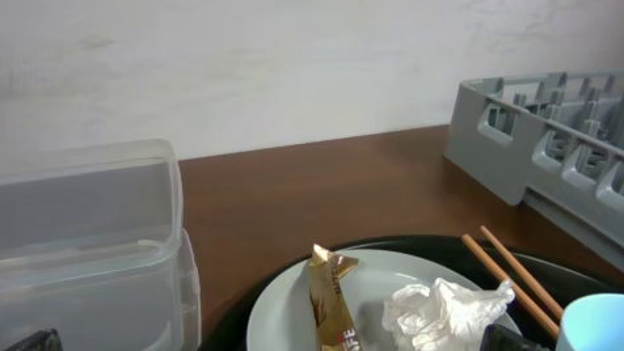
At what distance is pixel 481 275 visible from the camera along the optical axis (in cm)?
37.9

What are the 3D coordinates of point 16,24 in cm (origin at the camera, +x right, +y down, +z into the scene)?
(-35.0, -18.0, 48.2)

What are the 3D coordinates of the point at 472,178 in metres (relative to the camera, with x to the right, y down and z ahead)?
(0.205, 0.005, 0.566)

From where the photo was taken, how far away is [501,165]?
516mm

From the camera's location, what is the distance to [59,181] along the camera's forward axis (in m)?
0.37

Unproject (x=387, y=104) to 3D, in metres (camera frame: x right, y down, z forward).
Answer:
(0.117, -0.112, 0.692)

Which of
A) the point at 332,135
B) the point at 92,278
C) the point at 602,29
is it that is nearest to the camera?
the point at 92,278

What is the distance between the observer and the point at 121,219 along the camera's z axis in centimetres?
40.0

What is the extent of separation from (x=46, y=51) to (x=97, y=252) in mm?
277

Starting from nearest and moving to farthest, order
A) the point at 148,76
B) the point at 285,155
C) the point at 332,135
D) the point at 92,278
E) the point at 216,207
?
the point at 92,278, the point at 216,207, the point at 148,76, the point at 285,155, the point at 332,135

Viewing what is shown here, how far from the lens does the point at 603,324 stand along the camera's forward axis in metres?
0.24

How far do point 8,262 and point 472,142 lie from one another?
54.4cm

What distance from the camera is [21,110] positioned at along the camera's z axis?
518 mm

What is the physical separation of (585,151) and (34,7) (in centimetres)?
61.0

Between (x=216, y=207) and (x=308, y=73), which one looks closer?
(x=216, y=207)

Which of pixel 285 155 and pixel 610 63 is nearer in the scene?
pixel 285 155

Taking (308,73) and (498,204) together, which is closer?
(498,204)

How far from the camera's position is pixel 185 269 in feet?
1.23

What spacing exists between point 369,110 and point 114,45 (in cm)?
37.8

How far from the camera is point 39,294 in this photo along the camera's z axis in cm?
21.9

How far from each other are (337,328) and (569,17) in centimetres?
70.4

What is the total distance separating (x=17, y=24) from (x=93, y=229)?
0.28 metres

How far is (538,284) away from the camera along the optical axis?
13.45 inches
